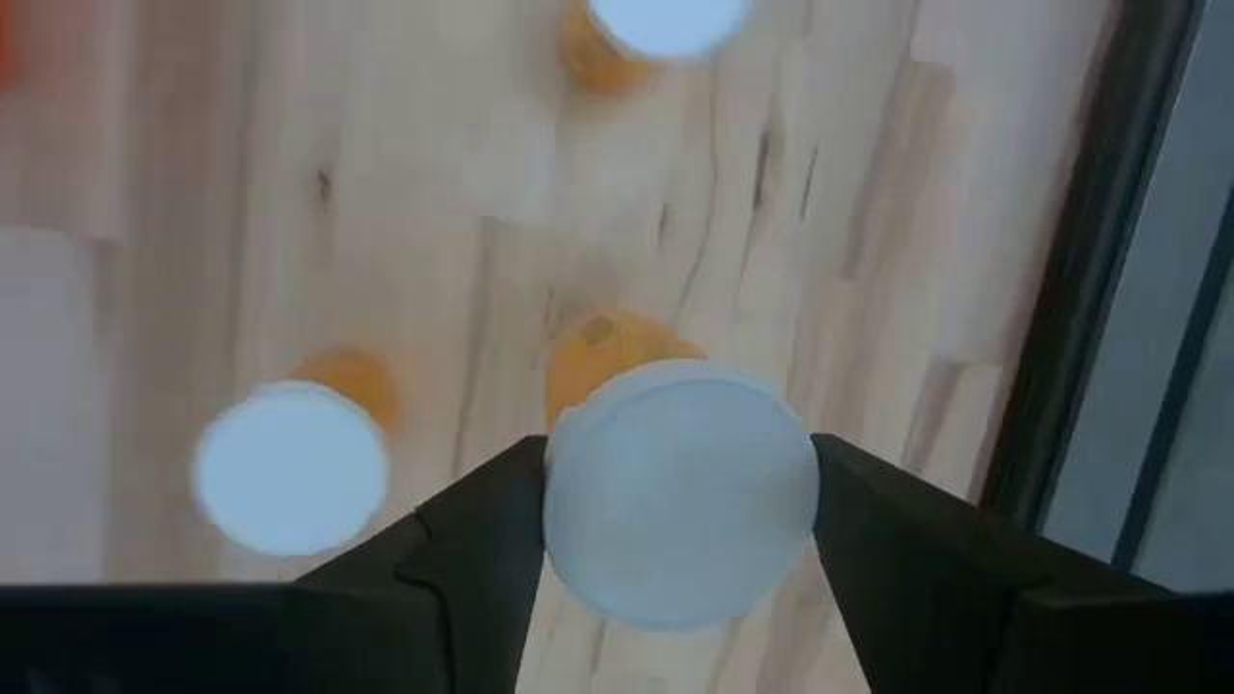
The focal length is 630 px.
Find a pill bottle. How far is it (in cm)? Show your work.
Pixel: (673, 490)
Endpoints: (547, 469), (818, 474)
Size in the image = √((818 - 547)² + (474 - 469)²) = 271 px
Real size ≈ 4.2 cm
Depth = focal length · real size / size in the image = 630 · 4.2 / 271 = 9.8 cm
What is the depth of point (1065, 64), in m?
0.263
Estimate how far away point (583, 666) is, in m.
0.266
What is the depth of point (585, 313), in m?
0.237
